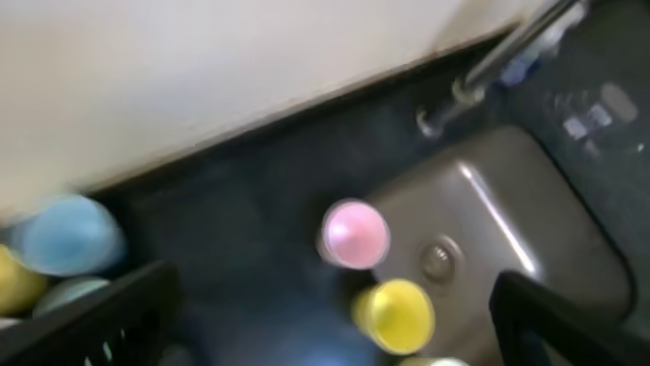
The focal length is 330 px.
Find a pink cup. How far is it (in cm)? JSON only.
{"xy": [354, 234], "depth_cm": 40.5}
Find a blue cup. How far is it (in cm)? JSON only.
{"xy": [69, 236], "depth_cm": 30.1}
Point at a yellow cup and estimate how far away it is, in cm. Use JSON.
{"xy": [395, 312], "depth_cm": 39.0}
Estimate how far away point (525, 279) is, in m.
0.08
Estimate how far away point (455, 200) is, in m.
0.55
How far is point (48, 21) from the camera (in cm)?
19.7
